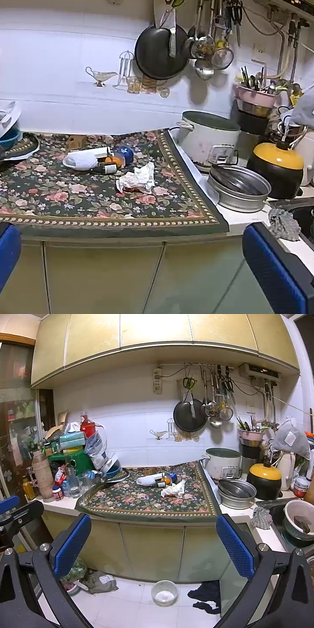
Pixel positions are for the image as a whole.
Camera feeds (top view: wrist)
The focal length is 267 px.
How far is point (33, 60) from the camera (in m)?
0.945
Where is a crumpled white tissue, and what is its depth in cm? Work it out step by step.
Position in the image: (136, 179)
Opposite edges: (119, 177), (153, 177)
Span in pixels = 153 - 119 = 34 px
Physical span ≈ 10.4 cm
Distance = focal length × physical span / span in pixels = 267 × 10.4 / 34 = 81.7 cm
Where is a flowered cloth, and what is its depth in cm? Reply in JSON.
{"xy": [61, 200], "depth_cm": 70.2}
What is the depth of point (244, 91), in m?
1.030
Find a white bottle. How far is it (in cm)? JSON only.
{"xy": [83, 158], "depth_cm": 84.6}
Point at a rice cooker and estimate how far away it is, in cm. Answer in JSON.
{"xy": [207, 139], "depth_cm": 93.8}
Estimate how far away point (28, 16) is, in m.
0.872
